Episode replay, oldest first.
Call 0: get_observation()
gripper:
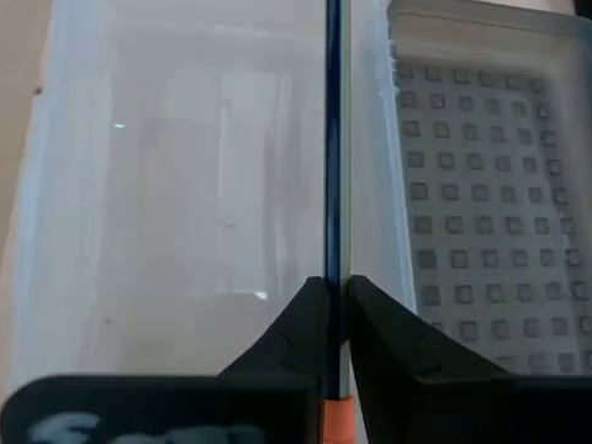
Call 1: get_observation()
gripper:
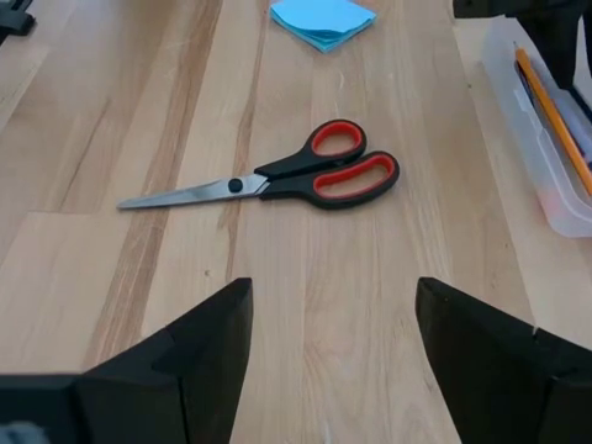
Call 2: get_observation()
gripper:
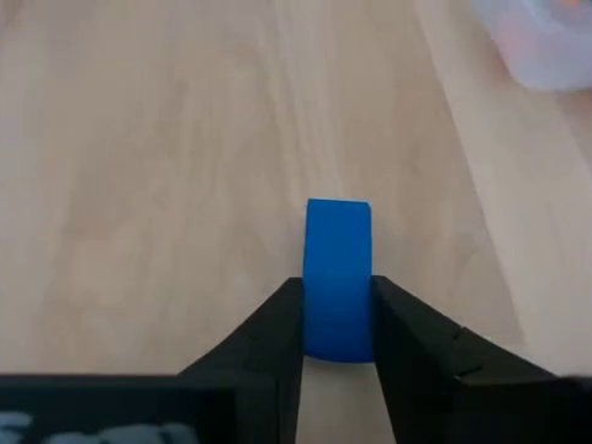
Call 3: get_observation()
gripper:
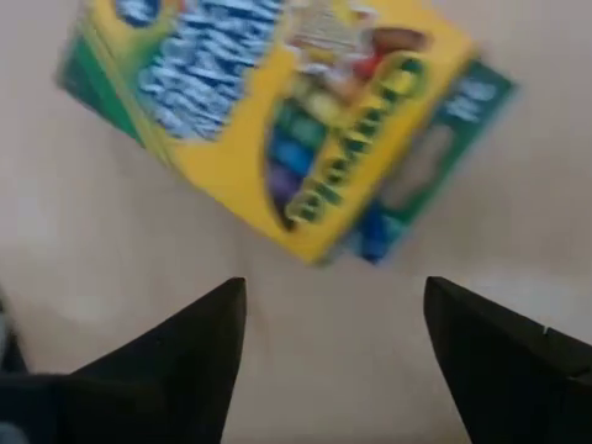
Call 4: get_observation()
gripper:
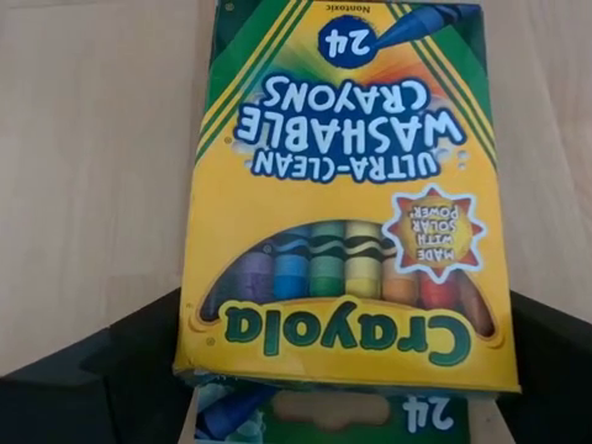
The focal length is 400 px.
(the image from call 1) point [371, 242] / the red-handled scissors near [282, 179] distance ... 75 mm.
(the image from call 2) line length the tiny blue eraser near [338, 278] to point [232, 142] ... 69 mm.
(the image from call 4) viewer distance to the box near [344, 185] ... 91 mm.
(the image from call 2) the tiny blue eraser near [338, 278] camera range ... 110 mm.
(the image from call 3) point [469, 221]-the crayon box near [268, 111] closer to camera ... The crayon box near [268, 111].
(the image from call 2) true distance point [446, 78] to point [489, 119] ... 26 mm.
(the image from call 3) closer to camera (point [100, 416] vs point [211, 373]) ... Point [100, 416].
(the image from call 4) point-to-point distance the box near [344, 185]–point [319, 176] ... 6 mm.
